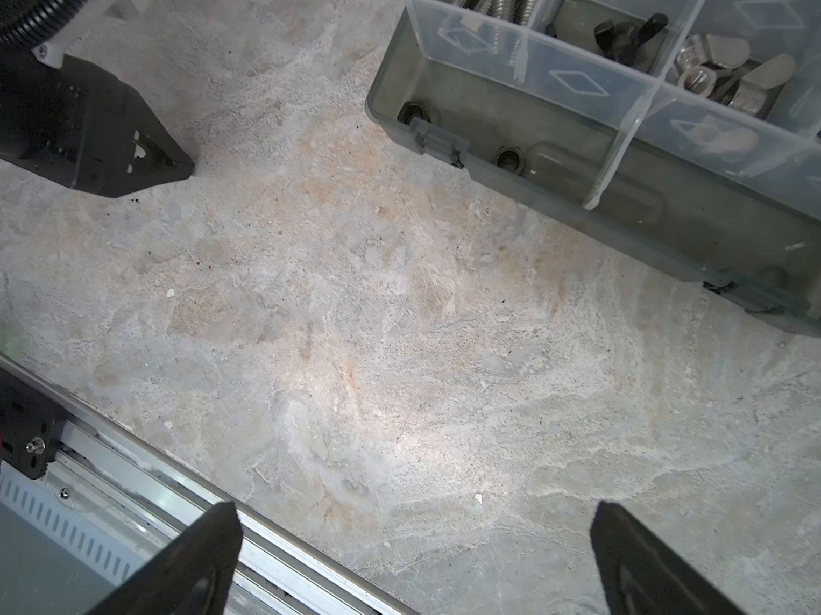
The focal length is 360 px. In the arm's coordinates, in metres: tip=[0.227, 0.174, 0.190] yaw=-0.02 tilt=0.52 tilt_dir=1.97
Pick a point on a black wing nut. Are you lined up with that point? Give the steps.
Black wing nut: at (628, 30)
Going straight down, the gripper lands at: (464, 390)
Gap right in the picture ≈ 0.104 m
Gap up in the picture ≈ 0.218 m
Picture right, in the arm's axes = (cos(yaw), sin(yaw)) = (cos(-0.02), sin(-0.02)) = (1.000, -0.020)
Picture up, in the arm's axes = (-sin(yaw), cos(yaw)) = (0.020, 1.000)
Move = gap right · picture right + gap up · picture up = 0.104 · (1.000, -0.020) + 0.218 · (0.020, 1.000) = (0.108, 0.216) m
Target = tip + move = (0.227, 0.174) + (0.108, 0.216) = (0.335, 0.390) m
Length of the move = √(0.108² + 0.216²) = 0.241 m
Lined up (within 0.02 m)? 0.241 ≥ 0.02, so no
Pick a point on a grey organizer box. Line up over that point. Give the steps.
Grey organizer box: at (642, 216)
Going straight down, the gripper lands at: (464, 390)
Gap right in the picture ≈ 0.117 m
Gap up in the picture ≈ 0.112 m
Picture right, in the arm's axes = (cos(yaw), sin(yaw)) = (cos(-0.02), sin(-0.02)) = (1.000, -0.020)
Picture up, in the arm's axes = (-sin(yaw), cos(yaw)) = (0.020, 1.000)
Move = gap right · picture right + gap up · picture up = 0.117 · (1.000, -0.020) + 0.112 · (0.020, 1.000) = (0.119, 0.110) m
Target = tip + move = (0.227, 0.174) + (0.119, 0.110) = (0.346, 0.284) m
Length of the move = √(0.119² + 0.110²) = 0.162 m
Already lined up (within 0.02 m)? 0.162 ≥ 0.02, so no
